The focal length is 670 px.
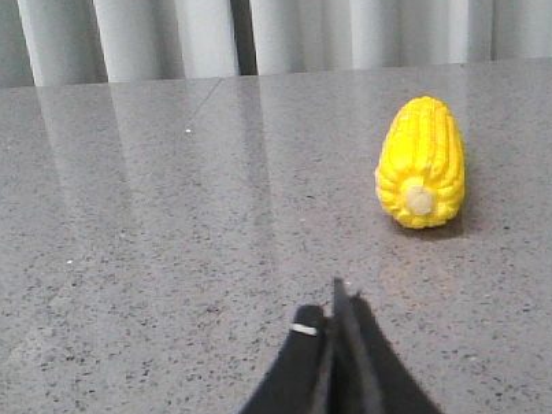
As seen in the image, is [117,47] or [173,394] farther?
[117,47]

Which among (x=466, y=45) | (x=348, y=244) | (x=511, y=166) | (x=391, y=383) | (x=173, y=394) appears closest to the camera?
(x=391, y=383)

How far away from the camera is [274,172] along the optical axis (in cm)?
48.6

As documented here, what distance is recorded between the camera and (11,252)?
1.322 ft

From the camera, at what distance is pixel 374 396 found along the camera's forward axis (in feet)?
0.273

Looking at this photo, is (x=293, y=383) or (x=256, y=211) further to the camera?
(x=256, y=211)

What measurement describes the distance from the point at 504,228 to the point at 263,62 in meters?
0.465

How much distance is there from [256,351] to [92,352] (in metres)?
0.072

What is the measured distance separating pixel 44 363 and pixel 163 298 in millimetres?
62

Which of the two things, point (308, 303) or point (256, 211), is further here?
point (256, 211)

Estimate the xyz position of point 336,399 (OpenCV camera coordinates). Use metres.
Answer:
(0.008, 0.025, 0.091)

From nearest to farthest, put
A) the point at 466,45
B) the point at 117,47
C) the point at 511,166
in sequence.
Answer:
1. the point at 511,166
2. the point at 466,45
3. the point at 117,47

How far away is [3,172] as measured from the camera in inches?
21.20

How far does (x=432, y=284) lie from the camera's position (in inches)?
12.81

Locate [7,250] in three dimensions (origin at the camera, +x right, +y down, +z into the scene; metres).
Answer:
(-0.155, 0.024, 0.407)

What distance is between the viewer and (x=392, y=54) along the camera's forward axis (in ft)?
2.474

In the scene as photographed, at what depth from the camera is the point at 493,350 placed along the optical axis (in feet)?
0.902

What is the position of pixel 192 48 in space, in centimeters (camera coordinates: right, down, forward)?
(-9.7, -18.4, 78.5)

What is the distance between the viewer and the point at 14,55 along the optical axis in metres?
0.818

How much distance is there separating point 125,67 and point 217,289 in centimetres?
52.7

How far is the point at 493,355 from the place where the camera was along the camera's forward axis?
0.272 m

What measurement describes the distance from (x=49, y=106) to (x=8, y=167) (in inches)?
7.48

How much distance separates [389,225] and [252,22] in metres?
0.444
